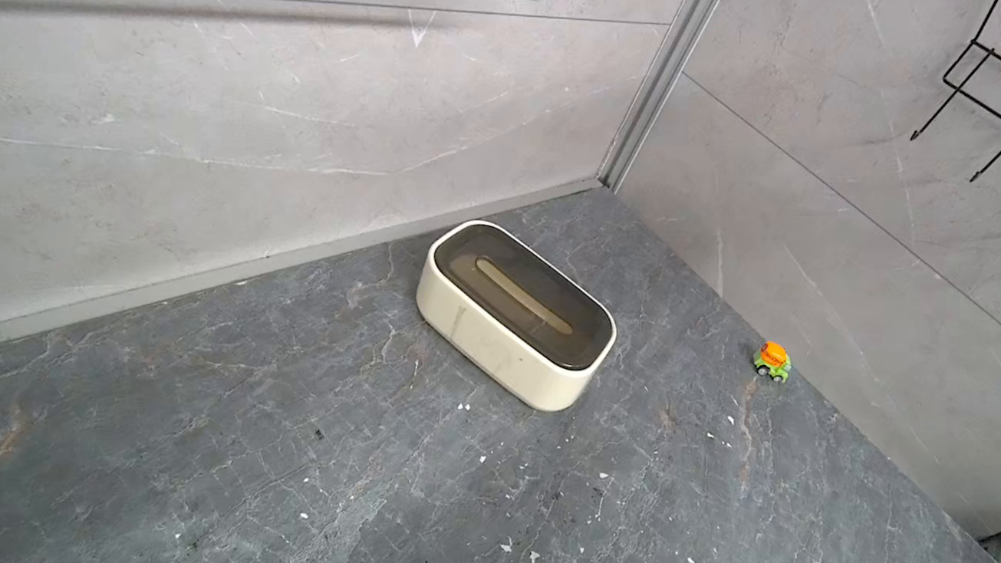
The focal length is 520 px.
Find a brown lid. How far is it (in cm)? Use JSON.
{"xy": [503, 276], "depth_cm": 52.9}
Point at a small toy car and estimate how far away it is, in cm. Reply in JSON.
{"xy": [769, 359], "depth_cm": 67.5}
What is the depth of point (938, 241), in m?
0.625
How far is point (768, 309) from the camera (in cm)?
80.0
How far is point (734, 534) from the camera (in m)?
0.512
